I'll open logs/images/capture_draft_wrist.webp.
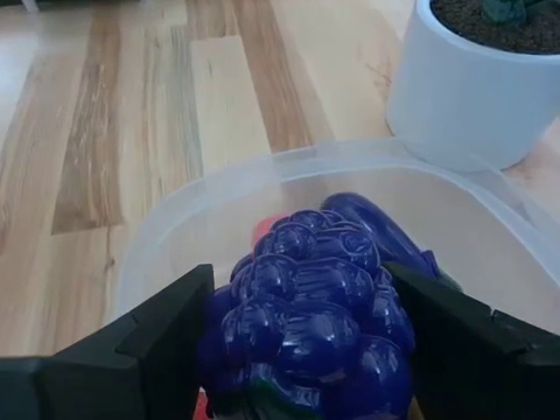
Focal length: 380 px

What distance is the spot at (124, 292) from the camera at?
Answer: Somewhere near 0.182 meters.
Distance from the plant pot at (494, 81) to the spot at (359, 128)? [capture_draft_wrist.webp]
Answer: That's roughly 0.086 meters.
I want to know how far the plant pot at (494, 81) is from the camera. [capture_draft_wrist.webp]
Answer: Maybe 0.187 meters.
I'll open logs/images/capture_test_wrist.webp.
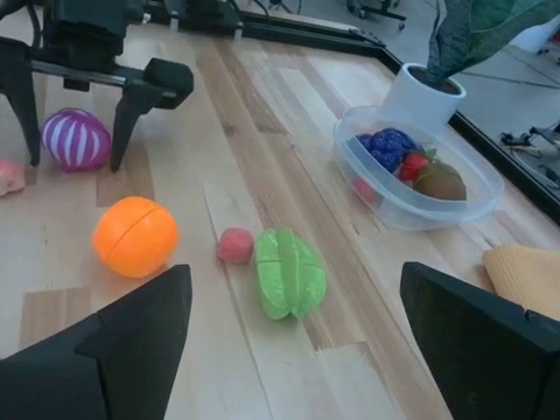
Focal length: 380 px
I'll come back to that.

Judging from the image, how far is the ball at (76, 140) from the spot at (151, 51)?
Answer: Estimated: 0.279 meters.
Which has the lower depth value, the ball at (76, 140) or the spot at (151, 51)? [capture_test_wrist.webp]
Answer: The ball at (76, 140) is in front.
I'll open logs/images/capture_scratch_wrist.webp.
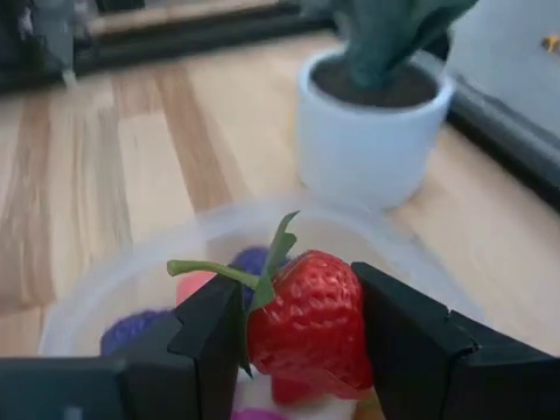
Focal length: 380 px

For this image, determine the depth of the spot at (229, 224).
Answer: The spot at (229, 224) sits about 0.251 meters away.
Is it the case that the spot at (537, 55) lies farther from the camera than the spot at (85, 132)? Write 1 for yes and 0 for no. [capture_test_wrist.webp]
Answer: 1
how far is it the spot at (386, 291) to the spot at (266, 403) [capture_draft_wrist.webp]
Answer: 0.035 meters or so.
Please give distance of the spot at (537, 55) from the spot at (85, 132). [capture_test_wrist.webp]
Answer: They're about 6.778 meters apart.
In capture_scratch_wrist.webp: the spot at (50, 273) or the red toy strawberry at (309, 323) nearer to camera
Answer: The nearer one is the red toy strawberry at (309, 323).
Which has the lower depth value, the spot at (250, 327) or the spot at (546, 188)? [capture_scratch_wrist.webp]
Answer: The spot at (250, 327), it seems.
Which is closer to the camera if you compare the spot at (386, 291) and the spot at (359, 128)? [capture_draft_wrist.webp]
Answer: That would be the spot at (386, 291).
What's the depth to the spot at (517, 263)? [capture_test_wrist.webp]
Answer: About 0.351 meters.
